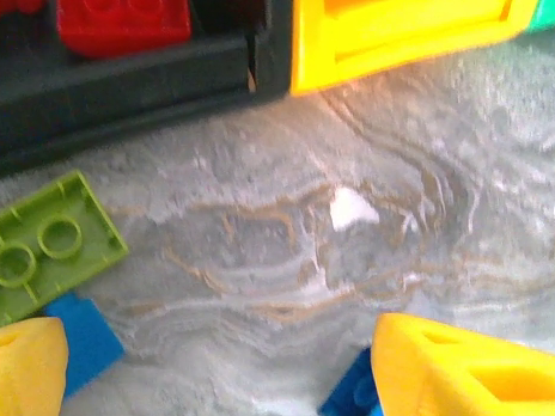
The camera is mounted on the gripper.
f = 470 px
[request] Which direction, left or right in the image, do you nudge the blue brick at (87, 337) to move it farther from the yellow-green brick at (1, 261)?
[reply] right
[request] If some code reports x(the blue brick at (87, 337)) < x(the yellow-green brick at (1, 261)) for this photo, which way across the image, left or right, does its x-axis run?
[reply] left
